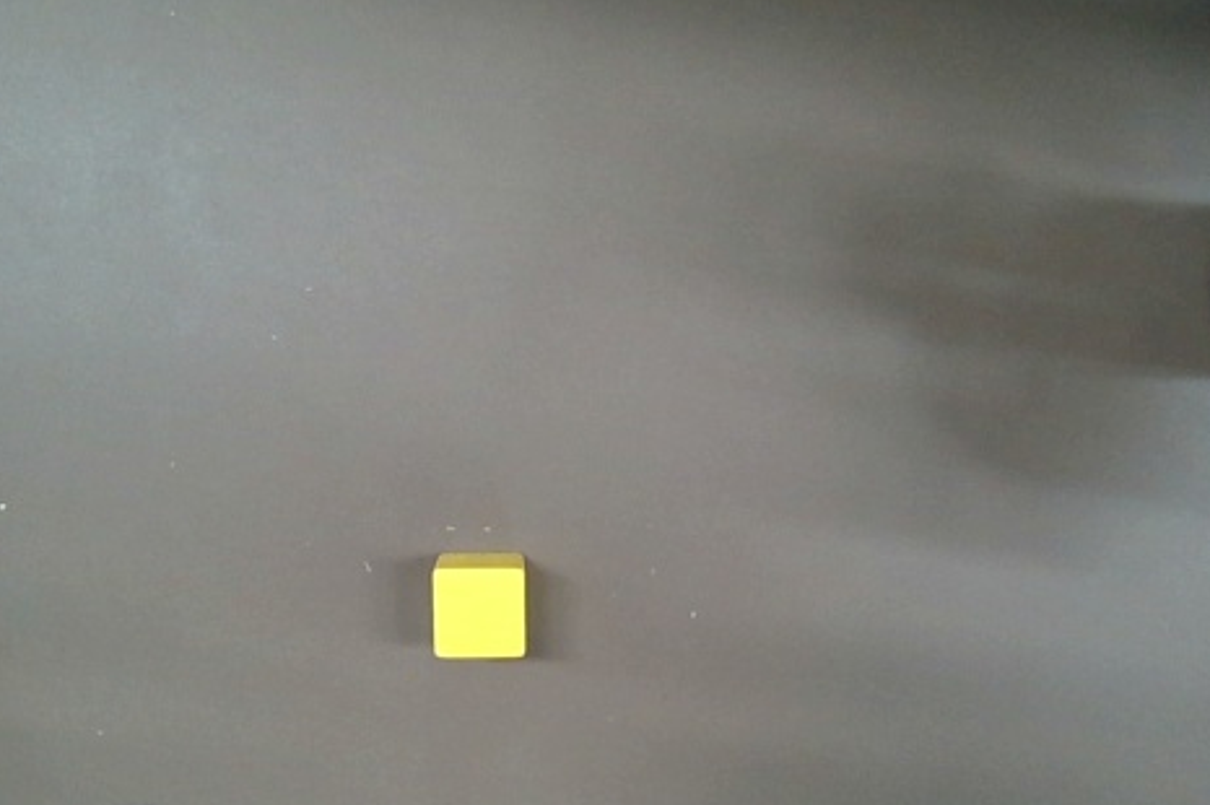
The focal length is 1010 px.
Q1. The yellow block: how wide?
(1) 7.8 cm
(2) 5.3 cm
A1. (2) 5.3 cm

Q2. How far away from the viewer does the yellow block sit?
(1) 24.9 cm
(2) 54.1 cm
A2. (2) 54.1 cm

